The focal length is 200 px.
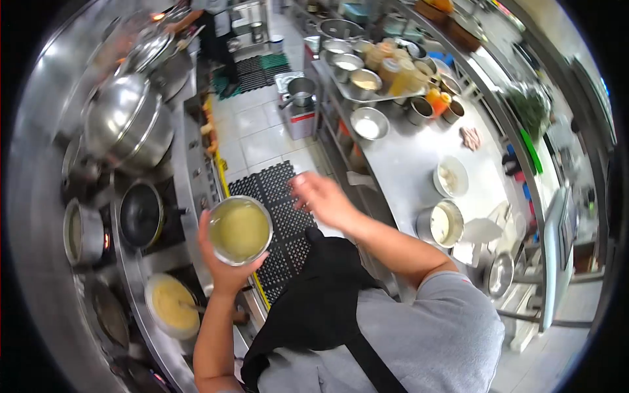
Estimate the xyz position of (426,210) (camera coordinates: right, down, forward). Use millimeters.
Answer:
(465, 69, 748)

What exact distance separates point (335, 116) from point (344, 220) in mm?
961

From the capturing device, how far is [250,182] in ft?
5.263

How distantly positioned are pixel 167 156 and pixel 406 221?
43.39 inches

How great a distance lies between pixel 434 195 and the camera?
75.6 centimetres

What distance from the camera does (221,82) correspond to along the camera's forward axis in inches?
73.15

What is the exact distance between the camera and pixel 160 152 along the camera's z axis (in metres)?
0.737

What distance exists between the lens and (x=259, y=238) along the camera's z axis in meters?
0.403

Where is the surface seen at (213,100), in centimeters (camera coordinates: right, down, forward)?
(-101.5, -93.1, 168.1)

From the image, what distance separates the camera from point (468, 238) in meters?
0.719

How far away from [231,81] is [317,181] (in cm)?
215.5

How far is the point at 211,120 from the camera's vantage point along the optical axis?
158.7 cm

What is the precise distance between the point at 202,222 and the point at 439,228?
81.9 cm

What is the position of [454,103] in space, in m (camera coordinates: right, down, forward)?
(0.743, -0.478, 0.801)

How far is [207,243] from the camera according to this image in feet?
1.021

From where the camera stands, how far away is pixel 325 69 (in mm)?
773

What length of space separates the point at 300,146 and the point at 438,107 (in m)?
1.129

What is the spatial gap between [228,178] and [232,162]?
0.147 m
